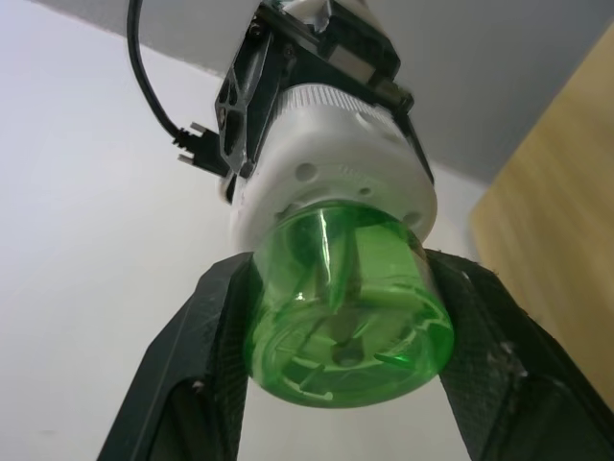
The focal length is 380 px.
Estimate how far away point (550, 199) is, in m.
0.373
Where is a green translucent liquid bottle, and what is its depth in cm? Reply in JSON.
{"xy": [350, 308], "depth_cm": 7.3}
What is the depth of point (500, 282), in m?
0.074
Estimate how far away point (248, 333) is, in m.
0.073
